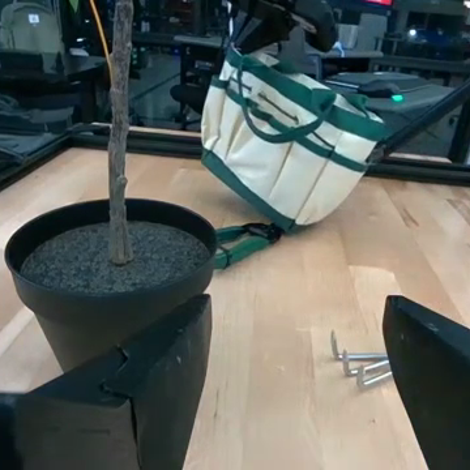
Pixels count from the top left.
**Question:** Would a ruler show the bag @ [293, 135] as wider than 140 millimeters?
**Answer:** yes

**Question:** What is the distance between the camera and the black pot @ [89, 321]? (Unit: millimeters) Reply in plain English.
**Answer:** The range from the camera to the black pot @ [89, 321] is 219 millimeters.

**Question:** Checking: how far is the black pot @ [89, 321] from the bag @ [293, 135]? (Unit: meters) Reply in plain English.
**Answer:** In the real scene, the black pot @ [89, 321] and the bag @ [293, 135] are separated by 0.305 meters, point to point.

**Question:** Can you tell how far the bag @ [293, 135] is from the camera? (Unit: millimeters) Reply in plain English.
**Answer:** The z-distance from the camera to the bag @ [293, 135] is 451 millimeters.

